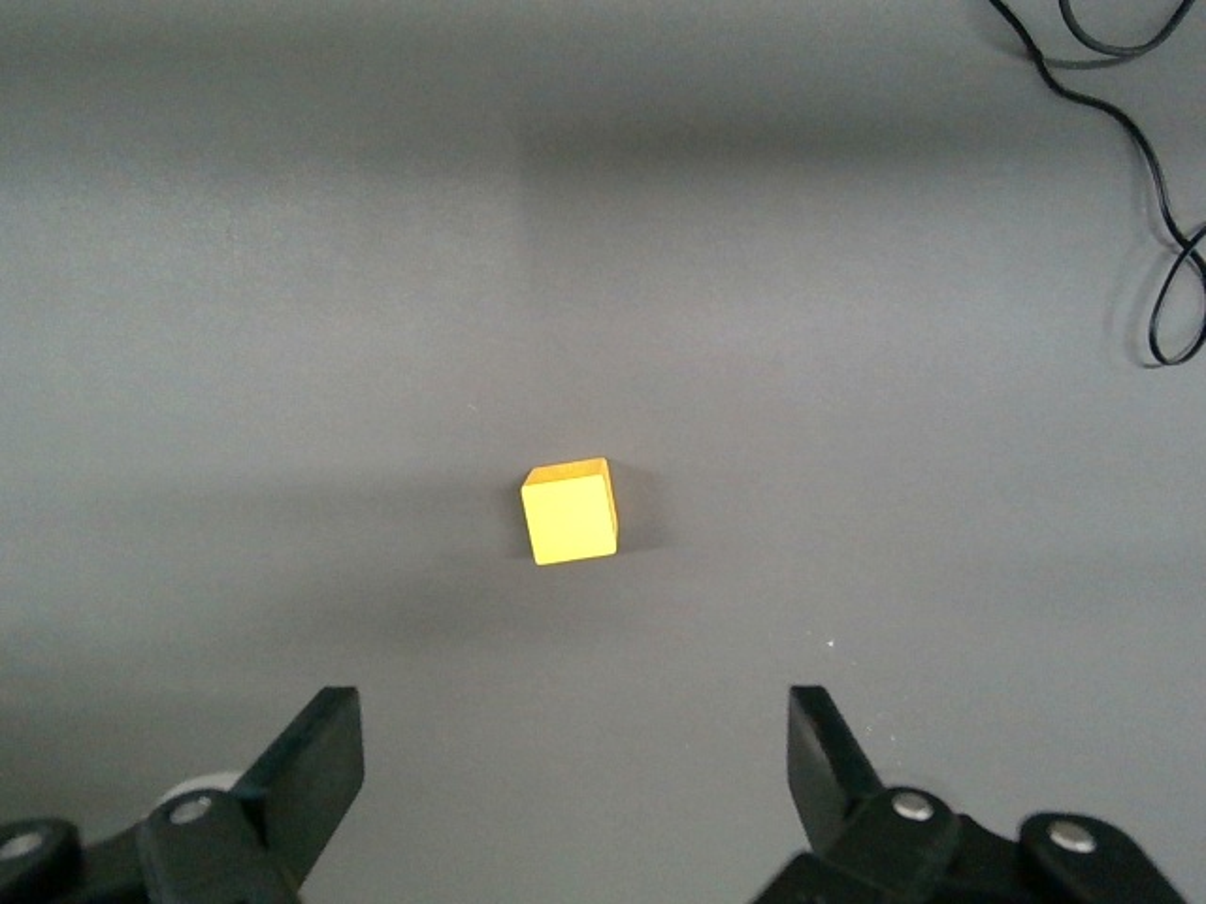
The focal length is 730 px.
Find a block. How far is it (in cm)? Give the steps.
Pixel: (568, 511)
Endpoints: (525, 518), (614, 505)
Size in pixels = sqrt((614 - 525)**2 + (518 - 505)**2) = 90 px
Physical size ~ 5.3 cm
Distance from the camera = focal length * physical size / size in pixels = 730 * 5.3 / 90 = 43.0 cm
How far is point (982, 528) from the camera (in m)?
0.48
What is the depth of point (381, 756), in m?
0.53
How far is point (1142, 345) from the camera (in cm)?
45.8
